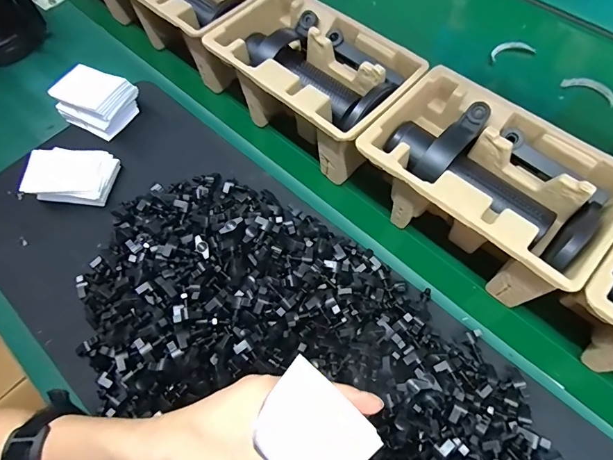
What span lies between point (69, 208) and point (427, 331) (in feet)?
1.397

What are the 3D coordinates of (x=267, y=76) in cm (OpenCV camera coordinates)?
(-4.2, -16.6, 43.0)

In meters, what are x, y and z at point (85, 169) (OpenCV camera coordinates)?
(-0.262, -0.072, 0.466)

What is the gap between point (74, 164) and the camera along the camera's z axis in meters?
0.469

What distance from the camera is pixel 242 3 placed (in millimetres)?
487

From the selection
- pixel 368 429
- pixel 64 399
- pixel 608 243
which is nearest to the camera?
pixel 368 429

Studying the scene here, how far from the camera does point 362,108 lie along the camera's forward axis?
0.406m

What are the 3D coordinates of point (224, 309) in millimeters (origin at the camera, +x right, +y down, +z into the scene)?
(-80, 77, 383)

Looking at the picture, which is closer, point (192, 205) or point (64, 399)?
point (64, 399)

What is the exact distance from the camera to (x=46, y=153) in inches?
18.66

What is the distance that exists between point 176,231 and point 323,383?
0.239 m

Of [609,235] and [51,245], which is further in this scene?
[51,245]

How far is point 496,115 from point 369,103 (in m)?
0.129

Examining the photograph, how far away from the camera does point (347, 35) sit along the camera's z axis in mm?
474

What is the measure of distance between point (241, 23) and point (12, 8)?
42.1 centimetres

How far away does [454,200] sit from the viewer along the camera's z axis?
0.352 metres

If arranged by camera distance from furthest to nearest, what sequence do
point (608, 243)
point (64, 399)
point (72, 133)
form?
point (72, 133), point (608, 243), point (64, 399)

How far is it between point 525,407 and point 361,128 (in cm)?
29.7

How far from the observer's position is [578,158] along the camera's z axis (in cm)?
38.1

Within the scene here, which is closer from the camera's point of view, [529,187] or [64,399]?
[64,399]

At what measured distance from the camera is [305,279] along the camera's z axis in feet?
1.251

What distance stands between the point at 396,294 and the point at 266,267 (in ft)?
0.438

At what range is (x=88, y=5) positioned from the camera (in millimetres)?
708
